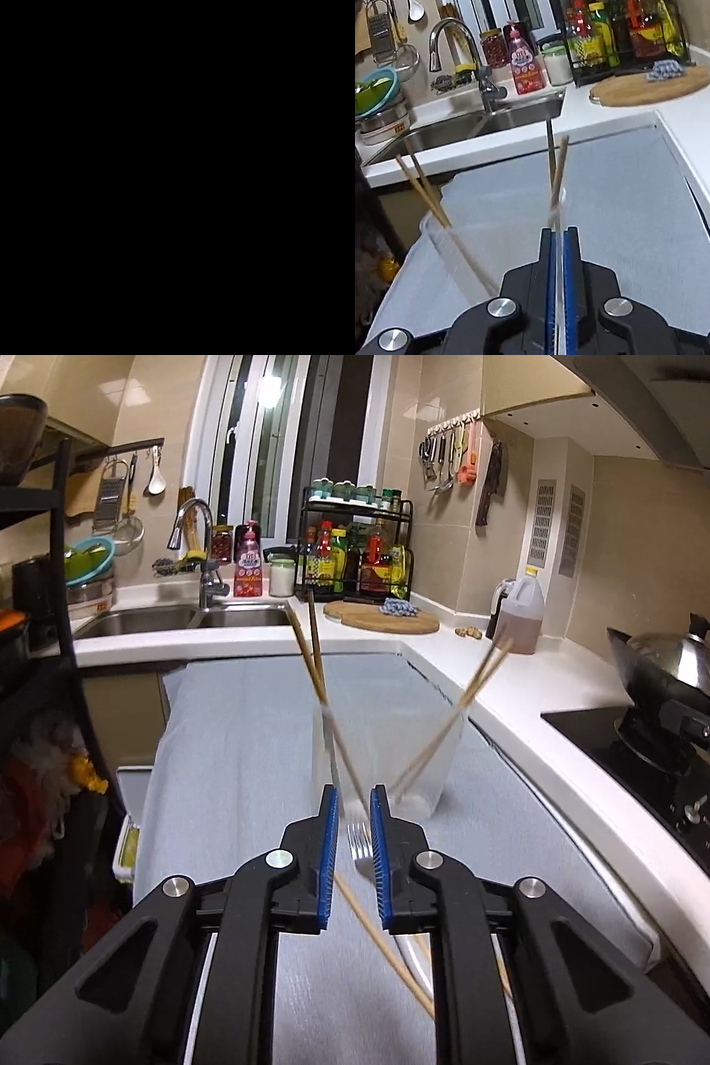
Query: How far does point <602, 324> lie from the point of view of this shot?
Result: 80 mm
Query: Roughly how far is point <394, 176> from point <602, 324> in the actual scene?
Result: 934 mm
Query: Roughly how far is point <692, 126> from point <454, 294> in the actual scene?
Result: 504 mm
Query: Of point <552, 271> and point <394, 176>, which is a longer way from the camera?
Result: Point <394, 176>
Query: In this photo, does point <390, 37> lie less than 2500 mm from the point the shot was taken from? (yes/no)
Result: Yes
